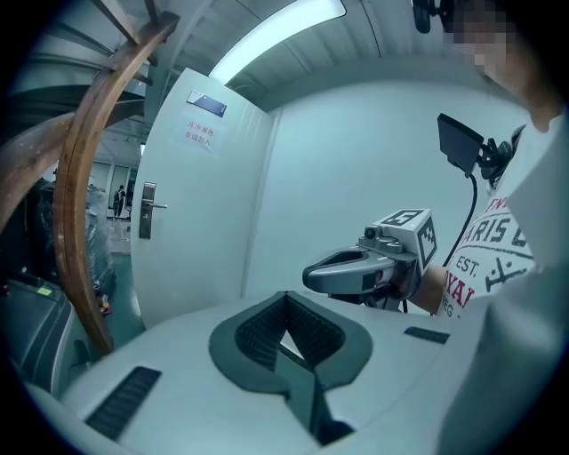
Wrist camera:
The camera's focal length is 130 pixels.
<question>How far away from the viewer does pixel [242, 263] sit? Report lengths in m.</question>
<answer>Approximately 1.192 m</answer>
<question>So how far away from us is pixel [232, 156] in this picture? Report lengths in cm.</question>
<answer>Approximately 95.0 cm</answer>
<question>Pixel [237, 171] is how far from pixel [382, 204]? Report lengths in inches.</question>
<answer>Approximately 41.1 in</answer>
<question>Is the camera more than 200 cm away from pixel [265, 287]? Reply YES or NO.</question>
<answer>NO</answer>
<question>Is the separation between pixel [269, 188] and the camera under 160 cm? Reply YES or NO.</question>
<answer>YES</answer>
